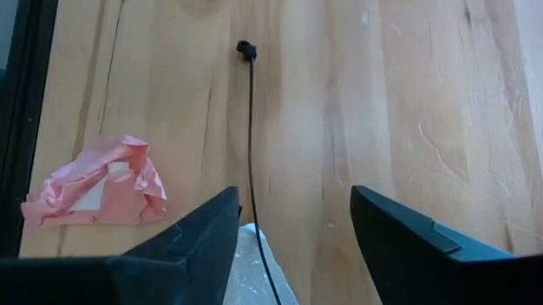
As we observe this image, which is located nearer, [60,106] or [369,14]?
[60,106]

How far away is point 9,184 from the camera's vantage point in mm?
137

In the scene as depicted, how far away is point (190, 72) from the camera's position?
6.03 inches

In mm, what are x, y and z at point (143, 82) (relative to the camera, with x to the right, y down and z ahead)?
(-69, -38, 150)

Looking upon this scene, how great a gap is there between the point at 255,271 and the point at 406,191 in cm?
8.9

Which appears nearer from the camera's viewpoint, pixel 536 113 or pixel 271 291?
pixel 271 291

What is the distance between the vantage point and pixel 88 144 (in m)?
0.143

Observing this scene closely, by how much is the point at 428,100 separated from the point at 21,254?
22.4cm

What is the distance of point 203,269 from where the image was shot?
0.064 meters

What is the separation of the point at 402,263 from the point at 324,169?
0.262 feet

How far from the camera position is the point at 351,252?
14.2 centimetres

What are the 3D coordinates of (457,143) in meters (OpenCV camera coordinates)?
(0.104, -0.005, 0.157)

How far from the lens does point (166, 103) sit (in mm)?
149

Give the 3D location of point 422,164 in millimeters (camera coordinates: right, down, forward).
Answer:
(83, 6, 153)

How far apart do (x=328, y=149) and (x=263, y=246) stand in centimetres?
6.0

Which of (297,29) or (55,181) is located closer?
(55,181)

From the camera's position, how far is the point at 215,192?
14.3 cm

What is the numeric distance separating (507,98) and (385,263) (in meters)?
0.150

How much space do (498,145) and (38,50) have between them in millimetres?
260

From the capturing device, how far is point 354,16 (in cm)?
16.6

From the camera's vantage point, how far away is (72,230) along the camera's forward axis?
135 mm
